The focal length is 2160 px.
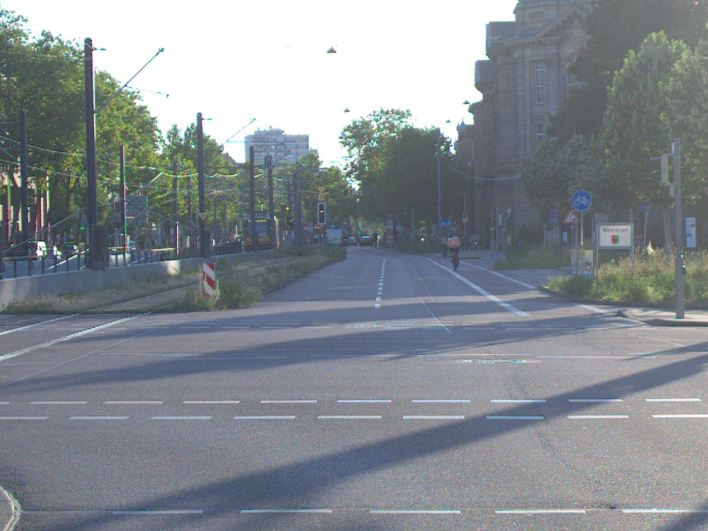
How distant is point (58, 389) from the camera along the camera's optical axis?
21682 millimetres

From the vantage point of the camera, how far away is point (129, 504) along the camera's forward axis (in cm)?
1243

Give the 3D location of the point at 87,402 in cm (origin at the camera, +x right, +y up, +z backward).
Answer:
(-248, -126, -2018)

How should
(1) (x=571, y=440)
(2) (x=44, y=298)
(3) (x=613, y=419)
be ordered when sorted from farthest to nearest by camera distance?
(2) (x=44, y=298) > (3) (x=613, y=419) > (1) (x=571, y=440)

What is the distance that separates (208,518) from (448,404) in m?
8.13

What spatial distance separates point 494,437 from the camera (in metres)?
16.5

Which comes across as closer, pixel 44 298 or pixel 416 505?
pixel 416 505

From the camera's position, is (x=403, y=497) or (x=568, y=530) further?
(x=403, y=497)

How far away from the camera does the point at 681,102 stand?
225 feet

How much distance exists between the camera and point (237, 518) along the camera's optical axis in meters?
11.8

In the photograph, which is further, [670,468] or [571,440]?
[571,440]

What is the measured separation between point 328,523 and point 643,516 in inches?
69.5

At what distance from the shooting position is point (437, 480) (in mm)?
13540

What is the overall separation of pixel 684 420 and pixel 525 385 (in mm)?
4410

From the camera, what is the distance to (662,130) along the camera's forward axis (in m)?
69.1

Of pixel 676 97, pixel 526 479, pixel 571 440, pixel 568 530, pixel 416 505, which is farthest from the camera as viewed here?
pixel 676 97

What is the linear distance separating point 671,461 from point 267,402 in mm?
6142

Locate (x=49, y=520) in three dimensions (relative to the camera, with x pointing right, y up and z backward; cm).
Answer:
(-166, -138, -1182)

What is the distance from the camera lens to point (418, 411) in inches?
753

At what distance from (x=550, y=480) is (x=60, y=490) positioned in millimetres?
3041

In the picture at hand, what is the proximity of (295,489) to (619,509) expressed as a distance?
204 cm

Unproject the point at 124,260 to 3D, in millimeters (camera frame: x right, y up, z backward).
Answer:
(-6546, 155, -61817)

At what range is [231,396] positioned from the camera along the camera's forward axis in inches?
826
